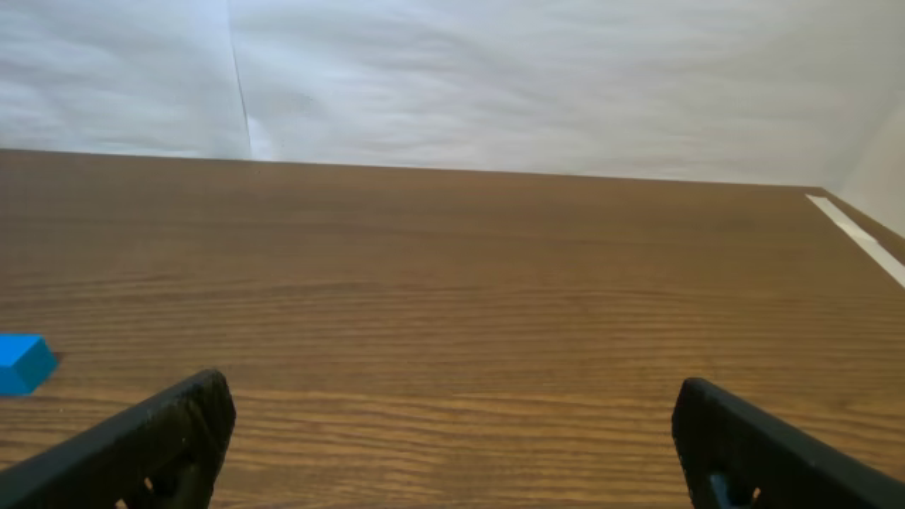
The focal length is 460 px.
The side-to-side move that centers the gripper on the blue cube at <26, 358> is 26.5 cm to the left.
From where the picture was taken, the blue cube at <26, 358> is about 28.3 cm away.
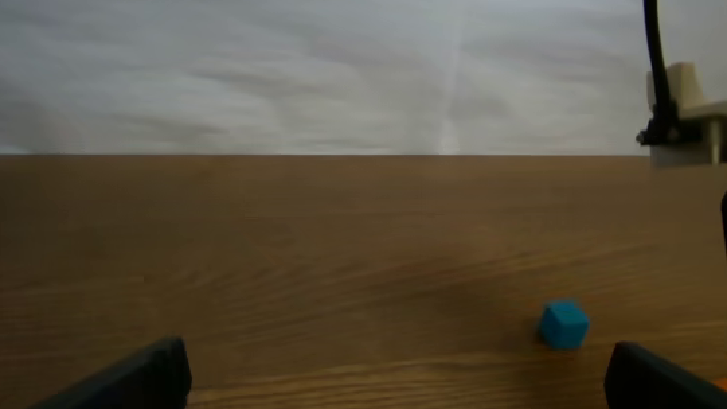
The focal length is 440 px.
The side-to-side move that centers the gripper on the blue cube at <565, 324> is 12.3 cm to the right.
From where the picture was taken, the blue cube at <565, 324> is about 34.1 cm away.
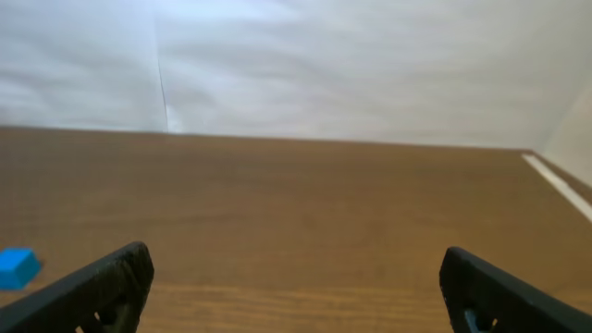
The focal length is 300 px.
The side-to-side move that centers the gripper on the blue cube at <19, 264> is 26.6 cm to the left.
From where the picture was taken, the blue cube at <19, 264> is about 28.8 cm away.
